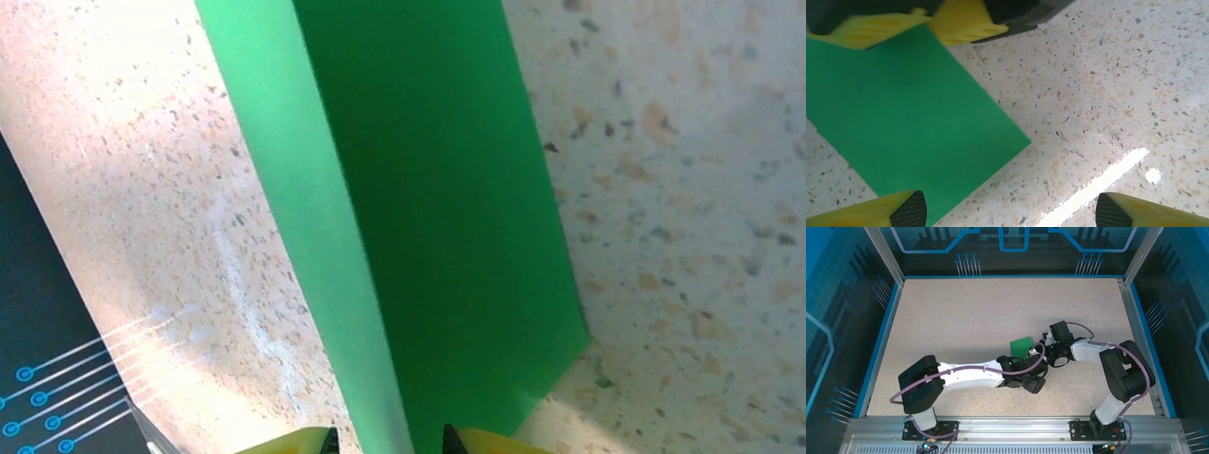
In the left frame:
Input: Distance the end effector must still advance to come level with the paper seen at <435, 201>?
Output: ~0.8 cm
